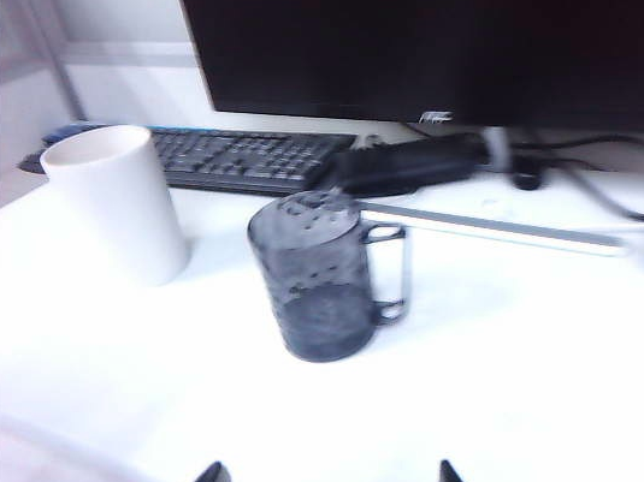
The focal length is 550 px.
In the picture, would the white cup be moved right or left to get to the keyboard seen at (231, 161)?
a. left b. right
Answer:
b
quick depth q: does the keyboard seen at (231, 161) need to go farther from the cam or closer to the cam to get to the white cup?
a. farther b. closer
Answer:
b
